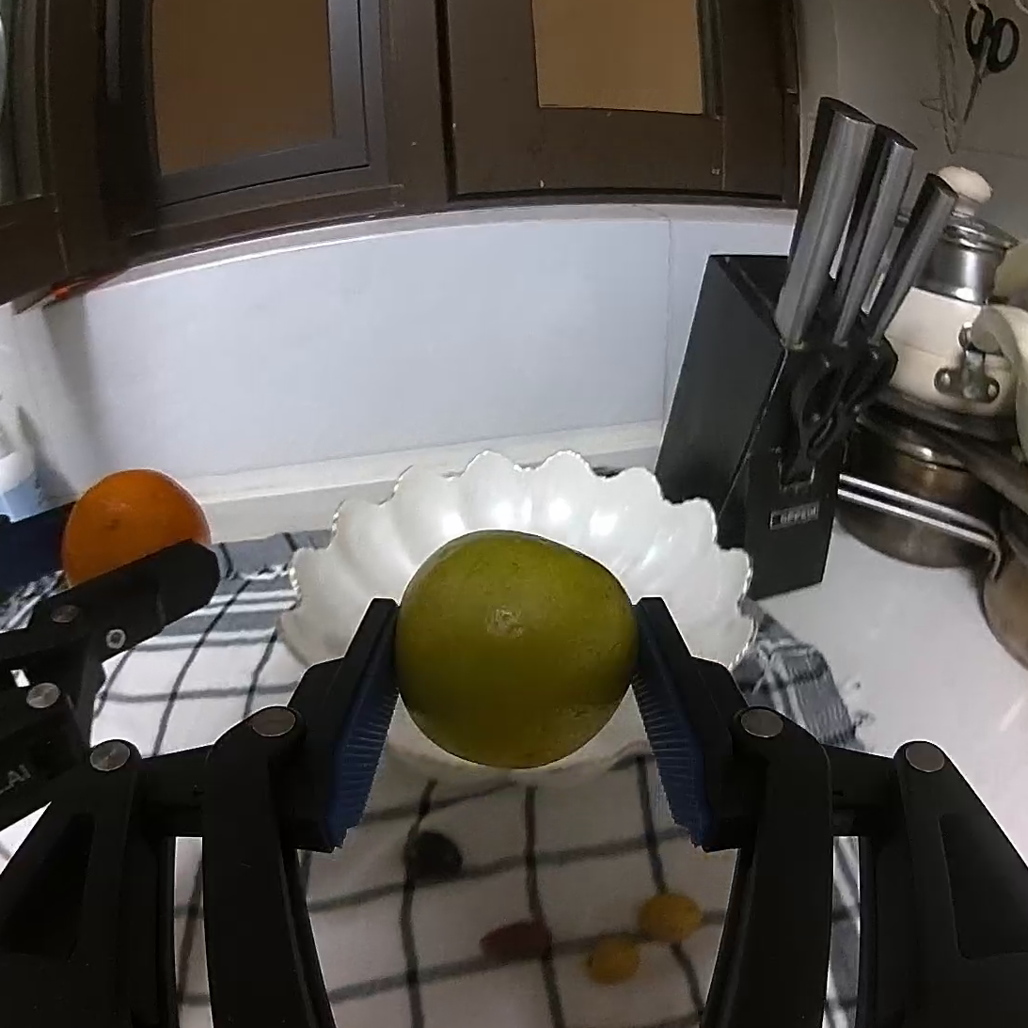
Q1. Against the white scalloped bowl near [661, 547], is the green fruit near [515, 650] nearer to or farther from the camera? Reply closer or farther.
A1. Closer.

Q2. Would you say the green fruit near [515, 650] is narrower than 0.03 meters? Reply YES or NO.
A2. NO.

